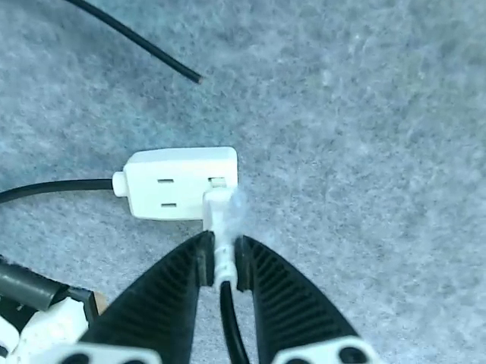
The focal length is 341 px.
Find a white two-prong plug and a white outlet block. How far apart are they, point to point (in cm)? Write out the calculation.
White two-prong plug: pixel (221, 216), depth ~ 13.2 cm
White outlet block: pixel (178, 182), depth ~ 14.7 cm
Offset across the image ~ 2.4 cm
Depth offset = 14.7 - 13.2 = 1.5 cm
Straight-line distance = sqrt(offset across the image**2 + depth offset**2) = sqrt(2.4**2 + 1.5**2) = 2.8 cm
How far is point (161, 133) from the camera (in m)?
0.153
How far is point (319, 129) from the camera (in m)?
0.153
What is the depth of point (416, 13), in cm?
13.3
